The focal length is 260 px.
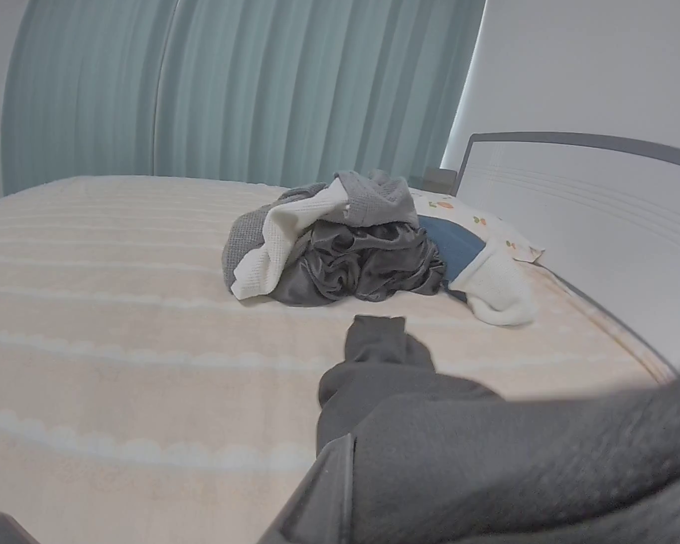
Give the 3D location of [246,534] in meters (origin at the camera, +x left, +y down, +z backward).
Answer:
(0.046, 0.118, -0.078)

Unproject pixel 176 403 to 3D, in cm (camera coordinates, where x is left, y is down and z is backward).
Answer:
(10.7, 8.0, -13.6)

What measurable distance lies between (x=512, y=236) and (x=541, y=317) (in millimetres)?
423

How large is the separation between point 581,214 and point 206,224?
91.0 centimetres

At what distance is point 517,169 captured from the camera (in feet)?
2.664

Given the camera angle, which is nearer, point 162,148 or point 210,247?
point 210,247

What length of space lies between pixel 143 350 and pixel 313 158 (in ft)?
4.820

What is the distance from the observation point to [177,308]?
0.224 m

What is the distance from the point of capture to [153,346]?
174 mm

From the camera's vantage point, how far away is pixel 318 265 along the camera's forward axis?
0.258 m

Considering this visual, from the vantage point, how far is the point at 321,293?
0.266 meters

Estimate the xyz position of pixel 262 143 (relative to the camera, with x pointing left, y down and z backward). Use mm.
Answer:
(440, -731, -1390)

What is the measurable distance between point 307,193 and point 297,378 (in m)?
0.242

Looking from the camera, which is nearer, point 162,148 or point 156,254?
point 156,254

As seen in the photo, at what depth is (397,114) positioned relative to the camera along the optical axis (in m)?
1.399

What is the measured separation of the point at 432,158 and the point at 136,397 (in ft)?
5.736

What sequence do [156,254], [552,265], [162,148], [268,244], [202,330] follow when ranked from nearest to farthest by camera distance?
1. [202,330]
2. [268,244]
3. [156,254]
4. [552,265]
5. [162,148]

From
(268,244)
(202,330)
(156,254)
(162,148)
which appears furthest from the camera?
(162,148)

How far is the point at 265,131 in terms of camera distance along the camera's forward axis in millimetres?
1364

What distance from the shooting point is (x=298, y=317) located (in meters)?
0.249

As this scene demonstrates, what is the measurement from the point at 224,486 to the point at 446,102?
6.010ft

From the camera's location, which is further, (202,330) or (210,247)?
(210,247)

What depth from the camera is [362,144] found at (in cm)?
145.7
